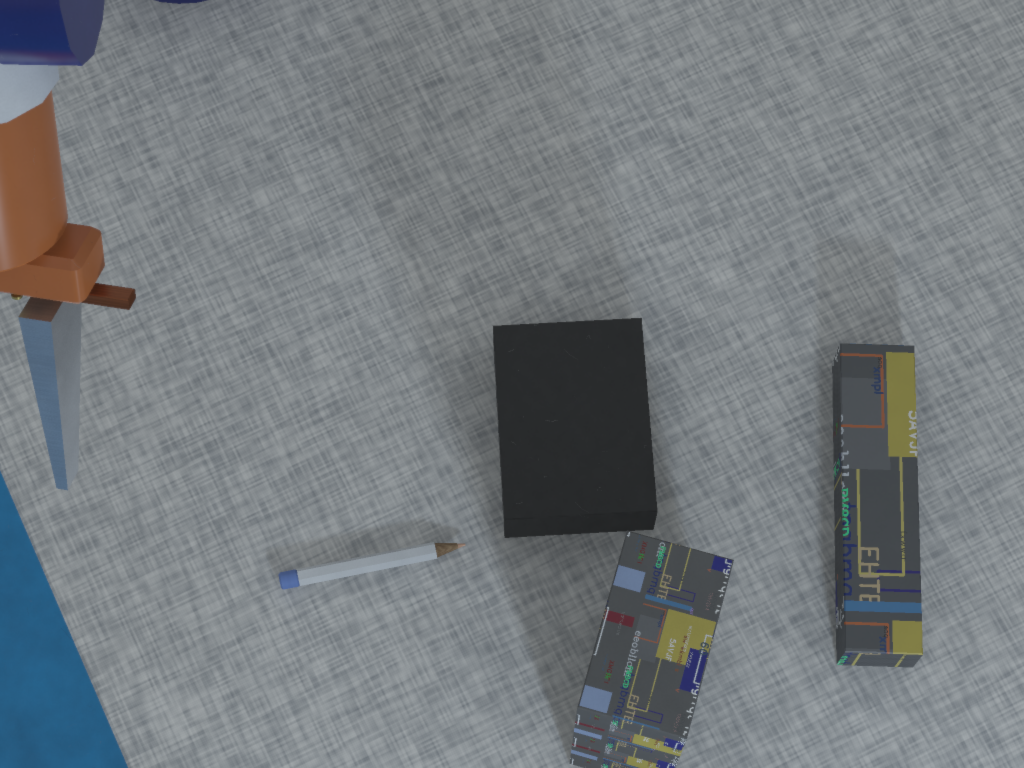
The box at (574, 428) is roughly 0.09 m across.
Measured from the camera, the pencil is 1.37 m away.
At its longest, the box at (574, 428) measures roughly 0.13 m.
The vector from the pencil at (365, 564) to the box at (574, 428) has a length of 0.15 m.
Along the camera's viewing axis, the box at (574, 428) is 1.37 m out.
